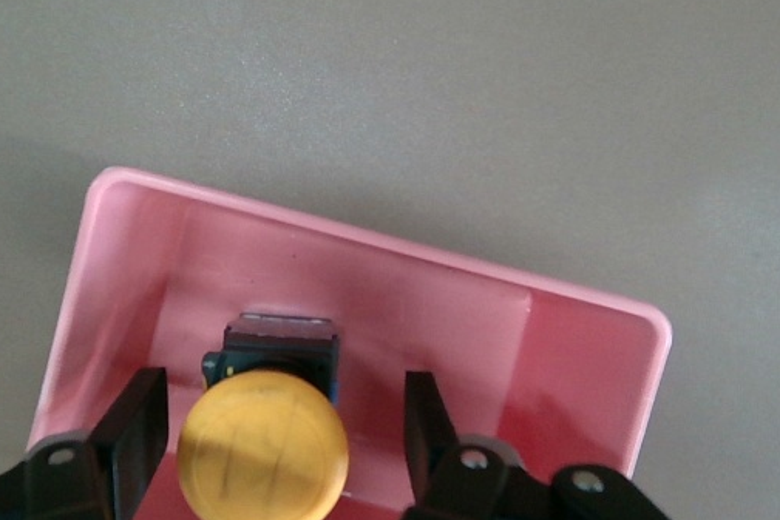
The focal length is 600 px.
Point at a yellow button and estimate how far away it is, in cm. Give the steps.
Position in the image: (261, 443)
Endpoints: (178, 457), (348, 457)
Size in the image = 348 − 178 = 170 px
True size ≈ 3.8 cm
Depth = focal length × true size ÷ size in the image = 600 × 3.8 ÷ 170 = 13.4 cm
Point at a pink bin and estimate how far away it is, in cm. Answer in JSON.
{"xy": [547, 364], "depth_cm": 19.2}
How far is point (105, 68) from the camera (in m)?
0.209
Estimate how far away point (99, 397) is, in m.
0.172
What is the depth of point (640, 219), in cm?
21.2
